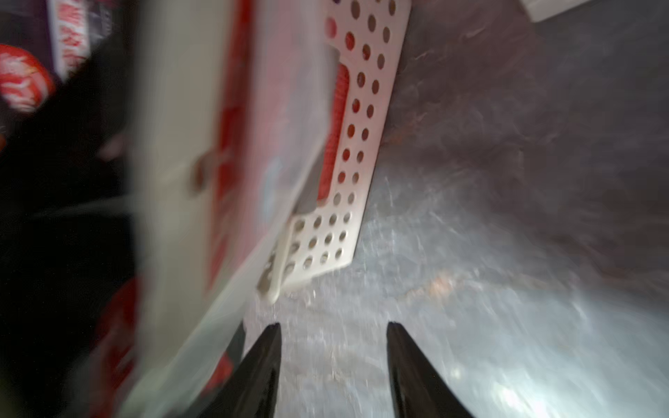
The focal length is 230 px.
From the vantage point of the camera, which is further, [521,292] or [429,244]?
[429,244]

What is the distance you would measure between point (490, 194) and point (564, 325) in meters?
0.06

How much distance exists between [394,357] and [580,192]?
10.4cm

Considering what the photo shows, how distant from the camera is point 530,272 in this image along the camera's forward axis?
11.5 centimetres

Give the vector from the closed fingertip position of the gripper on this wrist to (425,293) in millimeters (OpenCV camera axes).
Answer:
(63, 4, 60)

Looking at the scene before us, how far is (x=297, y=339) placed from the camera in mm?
279

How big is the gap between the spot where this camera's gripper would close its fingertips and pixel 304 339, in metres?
0.20

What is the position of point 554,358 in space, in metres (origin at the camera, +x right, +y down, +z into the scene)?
(0.104, 0.066, 0.109)

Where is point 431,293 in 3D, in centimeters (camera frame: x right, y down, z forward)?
(6.6, 5.4, 15.2)

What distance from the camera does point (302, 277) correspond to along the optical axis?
16.4cm

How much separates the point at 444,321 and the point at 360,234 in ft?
0.27

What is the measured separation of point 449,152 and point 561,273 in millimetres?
76

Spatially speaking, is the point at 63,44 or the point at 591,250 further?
the point at 63,44

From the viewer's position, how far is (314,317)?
0.25 meters

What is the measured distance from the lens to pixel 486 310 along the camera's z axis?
5.08 inches

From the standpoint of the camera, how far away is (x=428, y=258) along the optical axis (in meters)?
0.15

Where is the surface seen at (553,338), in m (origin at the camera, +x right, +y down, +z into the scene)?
(0.103, 0.058, 0.109)

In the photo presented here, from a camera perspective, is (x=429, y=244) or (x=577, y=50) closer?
(x=577, y=50)

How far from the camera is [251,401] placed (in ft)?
0.21

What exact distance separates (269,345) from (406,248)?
4.52 inches

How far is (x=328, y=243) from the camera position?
171mm

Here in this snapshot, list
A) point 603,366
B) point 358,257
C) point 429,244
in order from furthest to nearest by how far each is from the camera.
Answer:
point 358,257 → point 429,244 → point 603,366

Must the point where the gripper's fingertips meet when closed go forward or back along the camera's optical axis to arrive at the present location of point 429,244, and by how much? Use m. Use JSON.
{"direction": "forward", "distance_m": 0.058}

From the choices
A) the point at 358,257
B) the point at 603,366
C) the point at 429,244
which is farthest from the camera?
the point at 358,257

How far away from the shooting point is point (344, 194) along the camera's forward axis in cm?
16.7

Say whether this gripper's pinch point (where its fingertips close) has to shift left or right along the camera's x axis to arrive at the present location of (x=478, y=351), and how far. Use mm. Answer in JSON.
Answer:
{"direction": "right", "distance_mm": 83}
